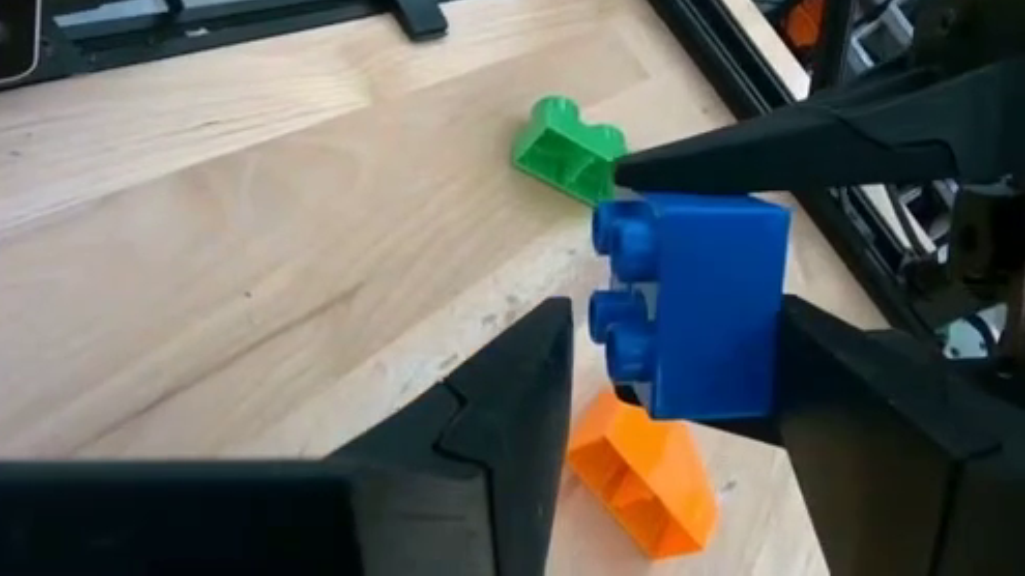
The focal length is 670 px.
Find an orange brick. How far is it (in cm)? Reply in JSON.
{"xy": [640, 473], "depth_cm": 26.4}
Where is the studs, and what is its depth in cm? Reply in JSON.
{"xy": [620, 318], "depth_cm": 10.6}
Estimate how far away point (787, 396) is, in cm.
9.5
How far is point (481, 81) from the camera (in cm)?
36.2
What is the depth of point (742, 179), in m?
0.105
